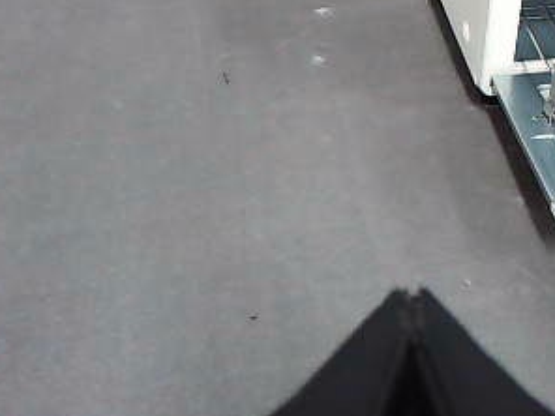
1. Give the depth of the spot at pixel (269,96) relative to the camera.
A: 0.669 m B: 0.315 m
A
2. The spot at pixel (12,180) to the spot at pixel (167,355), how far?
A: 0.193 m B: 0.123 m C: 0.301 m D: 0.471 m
A
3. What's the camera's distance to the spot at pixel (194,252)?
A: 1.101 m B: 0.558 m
B
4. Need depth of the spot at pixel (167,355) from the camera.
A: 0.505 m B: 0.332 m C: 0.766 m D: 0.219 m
A
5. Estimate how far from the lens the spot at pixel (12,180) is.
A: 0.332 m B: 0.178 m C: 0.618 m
C
